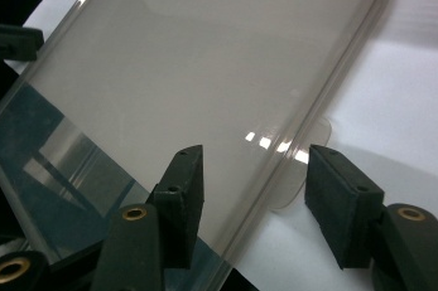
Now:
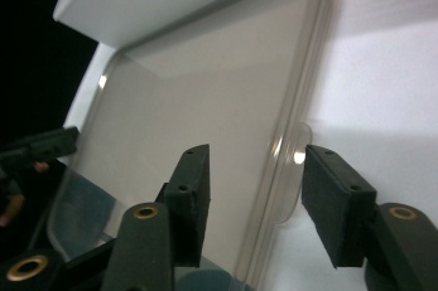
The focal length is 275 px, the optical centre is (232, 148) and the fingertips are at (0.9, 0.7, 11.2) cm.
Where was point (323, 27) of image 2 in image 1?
[371, 24]
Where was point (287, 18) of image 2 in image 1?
[336, 2]
